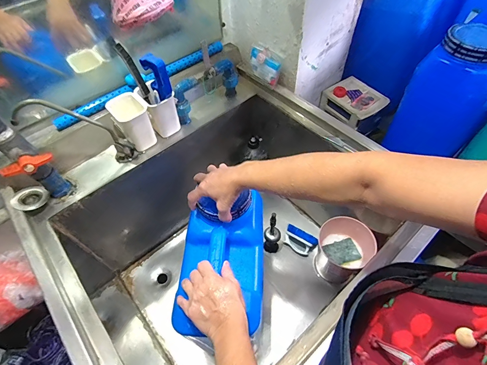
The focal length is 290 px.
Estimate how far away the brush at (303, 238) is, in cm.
93.6
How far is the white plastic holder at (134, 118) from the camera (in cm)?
69.3
